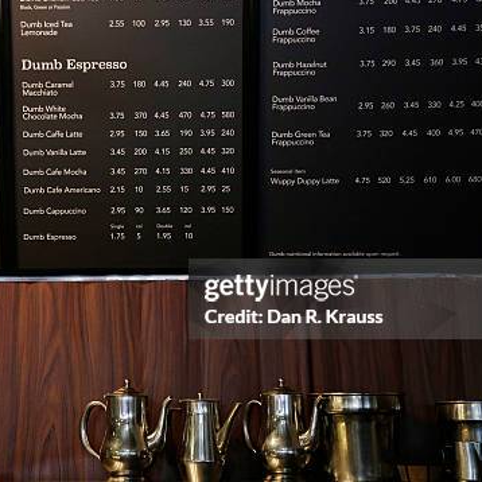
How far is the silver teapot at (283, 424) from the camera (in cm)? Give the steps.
Edge pixels: (280, 378), (280, 481)
True size ~ 28.5 cm
Size in pixels = 481 - 378 = 103 px
Focal length ~ 870 px
Distance from the camera = focal length * true size / size in pixels = 870 * 28.5 / 103 = 240.7 cm
